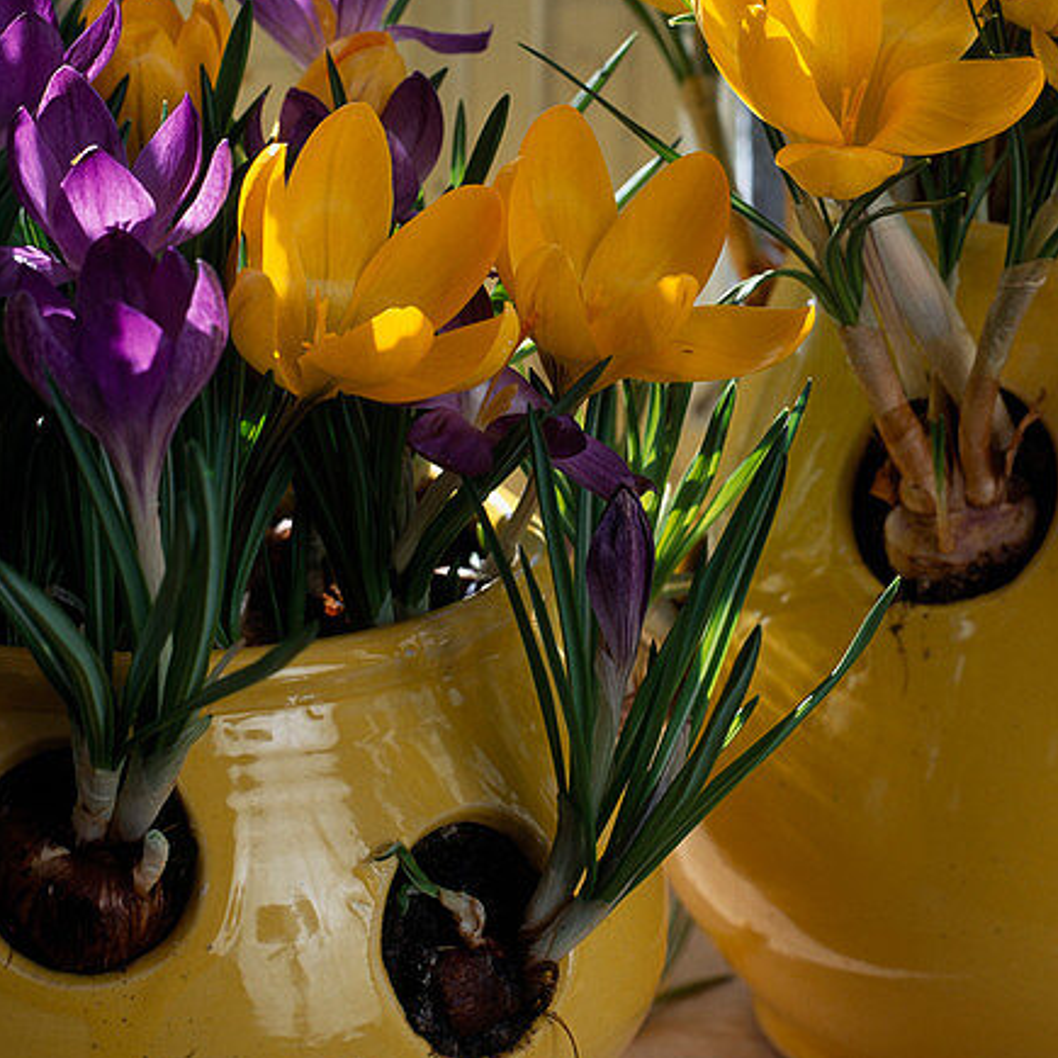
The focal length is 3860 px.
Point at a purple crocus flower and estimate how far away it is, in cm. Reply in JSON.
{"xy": [127, 358], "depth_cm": 61.8}
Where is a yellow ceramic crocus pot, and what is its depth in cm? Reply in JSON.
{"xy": [207, 1027], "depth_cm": 67.9}
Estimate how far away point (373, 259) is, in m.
0.65
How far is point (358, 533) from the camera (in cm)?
71.2
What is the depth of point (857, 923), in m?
0.77
